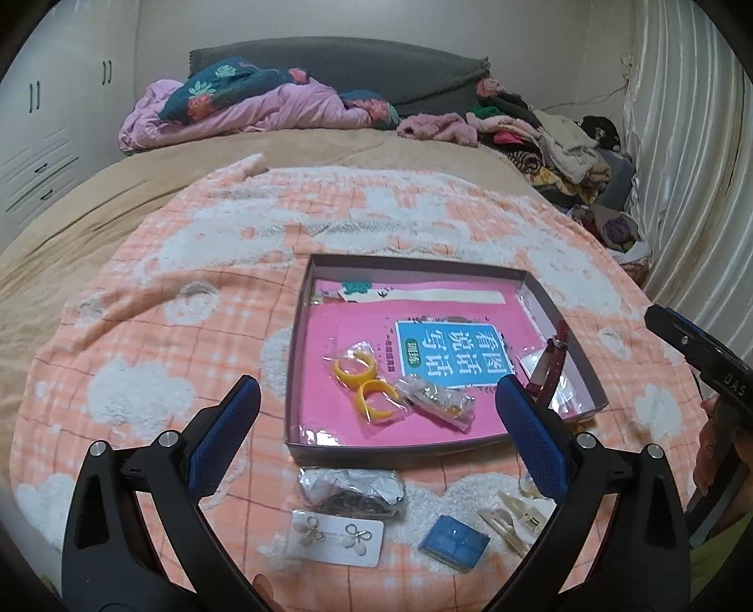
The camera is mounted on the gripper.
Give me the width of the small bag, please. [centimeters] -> 2.5 cm
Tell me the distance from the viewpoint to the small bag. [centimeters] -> 22.3 cm
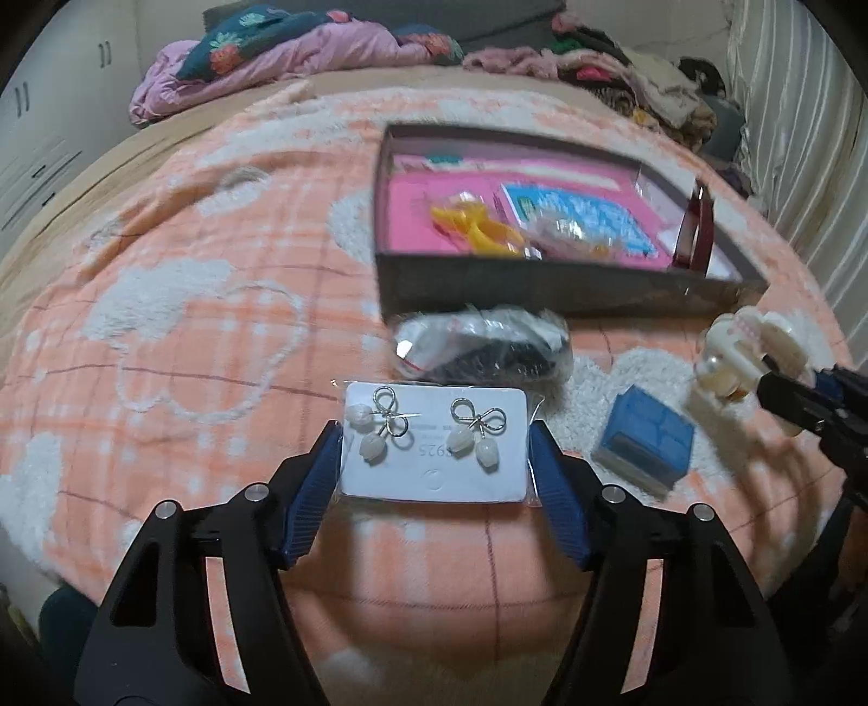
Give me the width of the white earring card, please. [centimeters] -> 4.0 cm
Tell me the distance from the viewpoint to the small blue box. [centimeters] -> 11.2 cm
